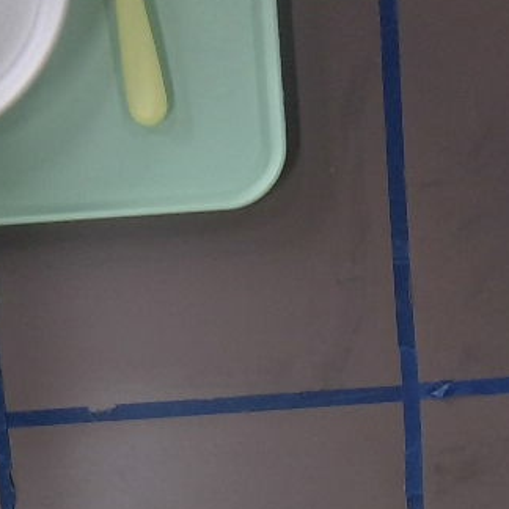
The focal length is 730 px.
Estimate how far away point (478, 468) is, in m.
0.430
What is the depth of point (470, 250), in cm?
41.4
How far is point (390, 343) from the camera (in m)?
0.421
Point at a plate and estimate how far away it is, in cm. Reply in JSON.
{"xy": [2, 57], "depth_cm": 39.1}
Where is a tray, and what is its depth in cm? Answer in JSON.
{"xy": [143, 183], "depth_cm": 40.9}
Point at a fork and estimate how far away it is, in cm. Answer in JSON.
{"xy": [137, 57], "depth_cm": 39.4}
